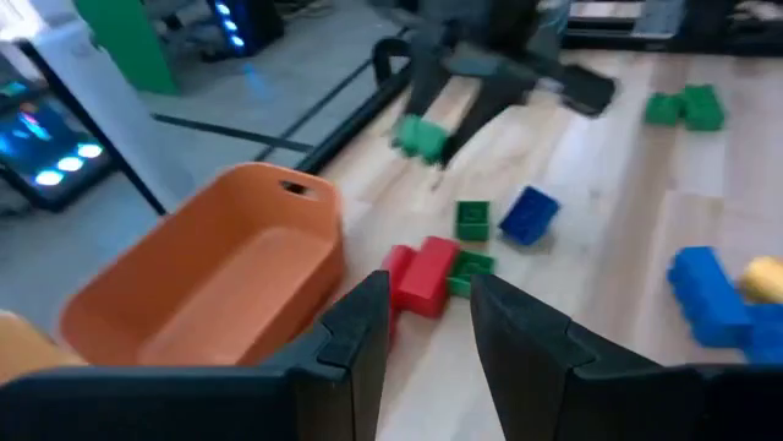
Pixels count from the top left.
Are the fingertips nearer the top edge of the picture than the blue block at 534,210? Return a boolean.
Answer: False.
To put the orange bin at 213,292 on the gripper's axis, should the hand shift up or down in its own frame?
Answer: In gripper coordinates, pointing straight at the orange bin at 213,292 requires the gripper to move down.
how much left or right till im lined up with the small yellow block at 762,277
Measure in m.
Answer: Relative to the jaws, the side-to-side position of the small yellow block at 762,277 is 0.25 metres right.
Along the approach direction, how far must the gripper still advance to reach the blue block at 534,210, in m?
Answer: The remaining forward travel before the fingers are even with the blue block at 534,210 is 0.24 metres.
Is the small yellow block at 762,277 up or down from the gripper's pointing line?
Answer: In gripper coordinates, pointing straight at the small yellow block at 762,277 requires the gripper to move down.
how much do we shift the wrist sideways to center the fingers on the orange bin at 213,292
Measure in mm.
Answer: To be in line with the orange bin at 213,292, the fingertips should slide 183 millimetres left.
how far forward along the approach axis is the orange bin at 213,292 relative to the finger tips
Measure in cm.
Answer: To be level with the orange bin at 213,292, the gripper must still advance 23 centimetres.
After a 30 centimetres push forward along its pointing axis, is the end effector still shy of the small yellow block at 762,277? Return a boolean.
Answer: false
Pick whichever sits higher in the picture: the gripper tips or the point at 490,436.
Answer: The gripper tips are higher in the picture.
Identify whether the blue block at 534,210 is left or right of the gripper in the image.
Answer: For alignment with the blue block at 534,210, the direction of travel is right.
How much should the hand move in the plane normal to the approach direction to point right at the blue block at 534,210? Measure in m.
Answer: Aligning the claw with the blue block at 534,210 in gripper coordinates takes 0.11 metres right and 0.05 metres down.
